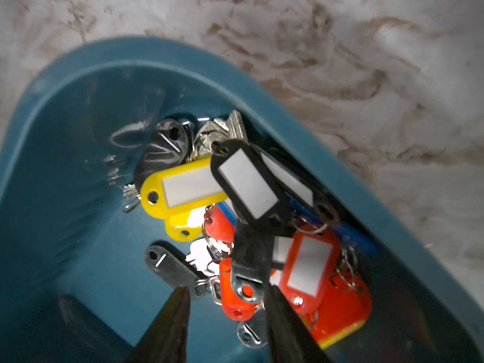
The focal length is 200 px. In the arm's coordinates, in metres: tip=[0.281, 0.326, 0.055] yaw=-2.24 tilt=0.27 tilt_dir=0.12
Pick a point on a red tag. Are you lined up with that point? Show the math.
Red tag: at (233, 299)
Going straight down, the gripper lands at: (235, 268)
Error right in the image ≈ -0.002 m
Error up in the image ≈ -0.027 m
Image right, in the arm's axes = (cos(yaw), sin(yaw)) = (cos(-2.24), sin(-2.24)) = (-0.620, -0.784)
Image up, in the arm's axes = (-sin(yaw), cos(yaw)) = (0.784, -0.620)
Move = error right × image right + error up × image up = -0.002 × (-0.620, -0.784) + (-0.027) × (0.784, -0.620) = (-0.020, 0.018) m
Target = tip + move = (0.281, 0.326) + (-0.020, 0.018) = (0.261, 0.344) m
Length of the move = √((-0.020)² + 0.018²) = 0.027 m
Lined up (within 0.02 m)? 0.027 ≥ 0.02, so no
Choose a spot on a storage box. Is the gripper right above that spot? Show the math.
Storage box: at (67, 78)
Going straight down, the gripper lands at: (235, 268)
Error right in the image ≈ -0.034 m
Error up in the image ≈ 0.083 m
Image right, in the arm's axes = (cos(yaw), sin(yaw)) = (cos(-2.24), sin(-2.24)) = (-0.620, -0.784)
Image up, in the arm's axes = (-sin(yaw), cos(yaw)) = (0.784, -0.620)
Move = error right × image right + error up × image up = -0.034 × (-0.620, -0.784) + 0.083 × (0.784, -0.620) = (0.086, -0.025) m
Target = tip + move = (0.281, 0.326) + (0.086, -0.025) = (0.367, 0.301) m
Length of the move = √(0.086² + (-0.025)²) = 0.090 m
Lined up (within 0.02 m)? 0.090 ≥ 0.02, so no
